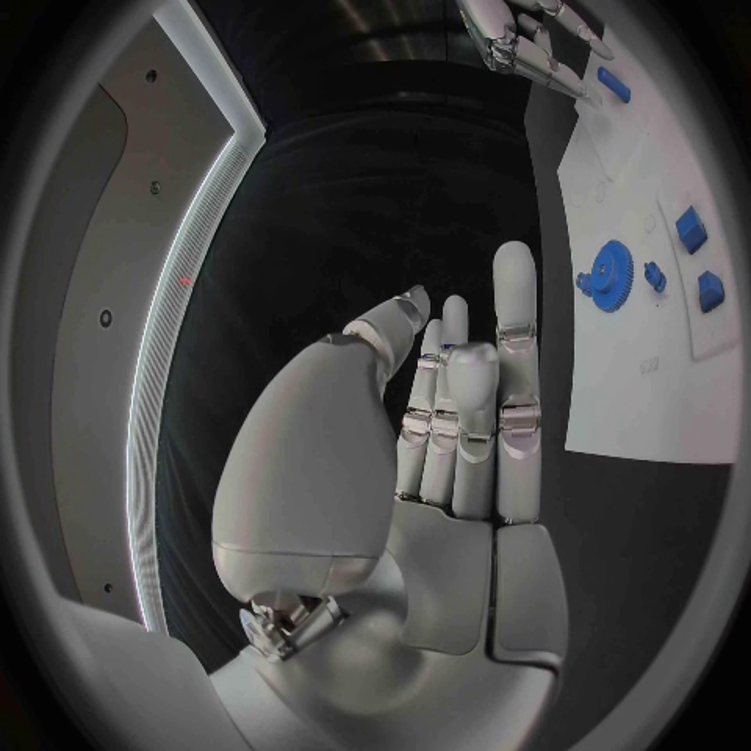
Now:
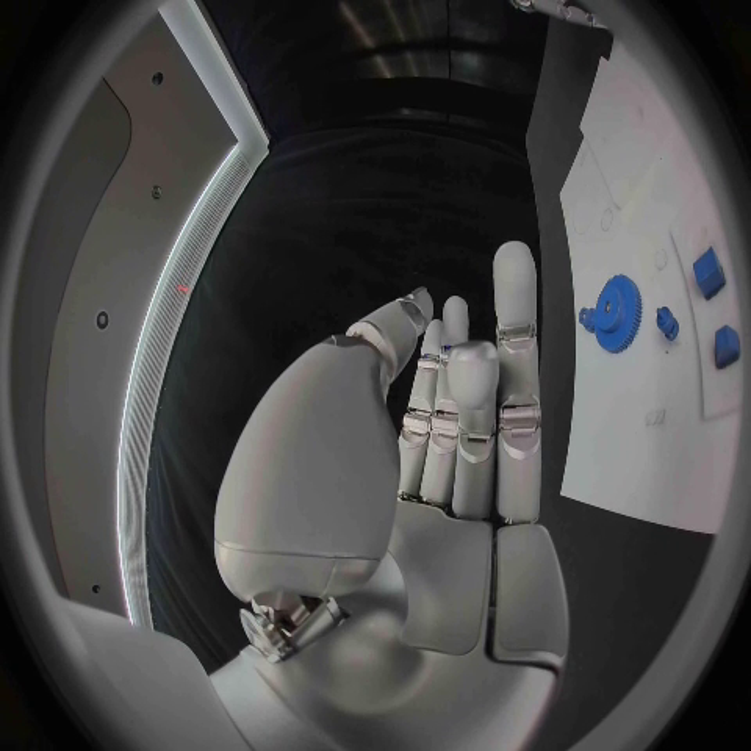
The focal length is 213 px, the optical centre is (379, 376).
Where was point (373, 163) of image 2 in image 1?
[371, 146]
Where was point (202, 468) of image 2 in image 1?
[211, 456]
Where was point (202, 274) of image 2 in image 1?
[203, 266]
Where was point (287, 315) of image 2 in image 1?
[291, 298]
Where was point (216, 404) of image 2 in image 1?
[223, 391]
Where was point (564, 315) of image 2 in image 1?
[563, 285]
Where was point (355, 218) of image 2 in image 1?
[356, 200]
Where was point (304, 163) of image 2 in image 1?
[302, 149]
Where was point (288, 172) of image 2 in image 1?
[286, 159]
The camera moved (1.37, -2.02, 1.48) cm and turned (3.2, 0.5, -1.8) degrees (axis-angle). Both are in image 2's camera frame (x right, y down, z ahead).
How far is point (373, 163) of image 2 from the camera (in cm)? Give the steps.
Same point in image 1: (371, 146)
Lens distortion: too large to triangulate
Depth by eye ≈ 81.3 cm
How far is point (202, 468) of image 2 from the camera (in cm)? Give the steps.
Same point in image 1: (211, 456)
Lens distortion: too large to triangulate
Depth by eye ≈ 66.6 cm
